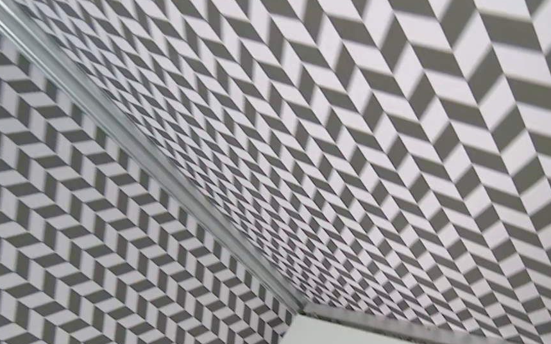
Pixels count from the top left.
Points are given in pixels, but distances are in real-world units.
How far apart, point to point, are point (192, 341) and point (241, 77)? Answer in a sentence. It comes to 473 mm.
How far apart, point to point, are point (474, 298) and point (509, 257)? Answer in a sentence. It comes to 89 mm.
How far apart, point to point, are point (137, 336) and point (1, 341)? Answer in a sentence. It comes to 175 mm.
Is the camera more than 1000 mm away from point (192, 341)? No
